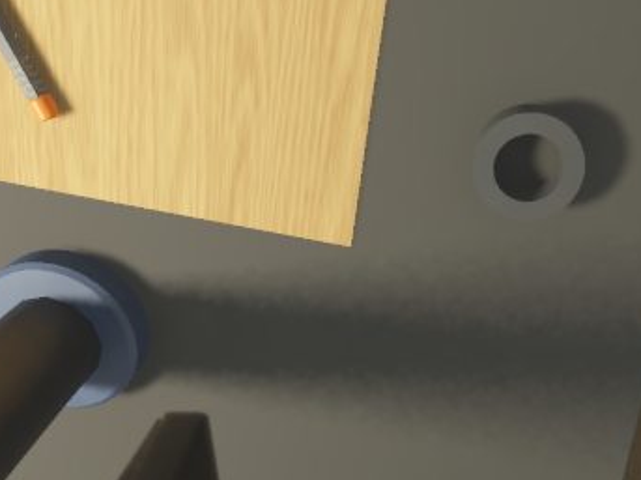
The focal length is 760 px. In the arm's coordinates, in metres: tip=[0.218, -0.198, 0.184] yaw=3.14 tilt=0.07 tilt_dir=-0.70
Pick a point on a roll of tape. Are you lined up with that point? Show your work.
Roll of tape: at (544, 193)
Going straight down, the gripper lands at: (488, 103)
Error right in the picture ≈ 0.027 m
Error up in the picture ≈ -0.039 m
Picture right, in the arm's axes = (cos(yaw), sin(yaw)) = (cos(3.14), sin(3.14)) = (-1.000, 0.002)
Picture up, in the arm's axes = (-sin(yaw), cos(yaw)) = (-0.002, -1.000)
Move = error right × picture right + error up × picture up = 0.027 × (-1.000, 0.002) + (-0.039) × (-0.002, -1.000) = (-0.027, 0.039) m
Goal = tip + move = (0.218, -0.198) + (-0.027, 0.039) = (0.191, -0.159) m
Length of the move = √((-0.027)² + 0.039²) = 0.047 m
Lined up (within 0.02 m)? 0.047 ≥ 0.02, so no
